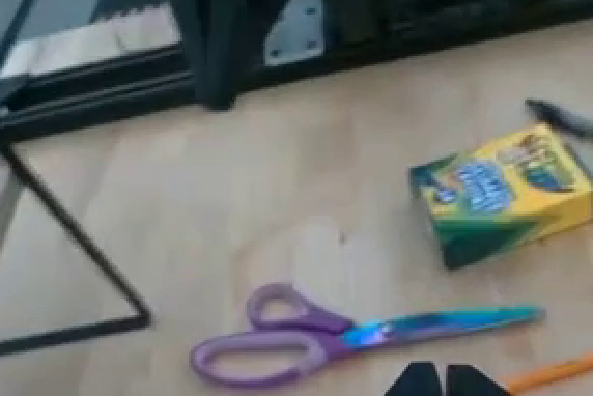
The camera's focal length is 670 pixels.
Do you know how wide the crayon box @ x=509, y=191 is? No need to be exact. 10 centimeters
How far is the black pen @ x=550, y=115 to the crayon box @ x=509, y=191? No need to be exact. 11 centimeters
Order the crayon box @ x=509, y=191 and the black pen @ x=550, y=115 by distance to the camera: which is closest? The crayon box
